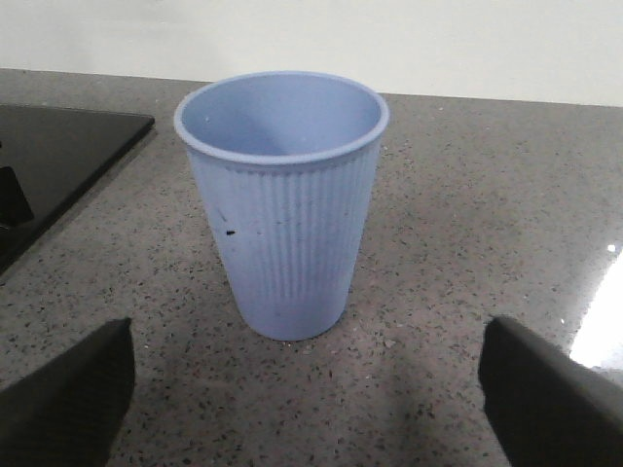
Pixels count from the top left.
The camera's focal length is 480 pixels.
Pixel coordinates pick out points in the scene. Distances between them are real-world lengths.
Pixel <241, 129> lies at a distance from pixel <317, 223> of about 3 in.
From the lens, pixel <241, 129> is about 9 in away.
The estimated depth of pixel <317, 223> from the camera is 7 in.
Looking through the camera, pixel <141, 202> is about 13 in away.
The depth of pixel <98, 392> is 3 in.
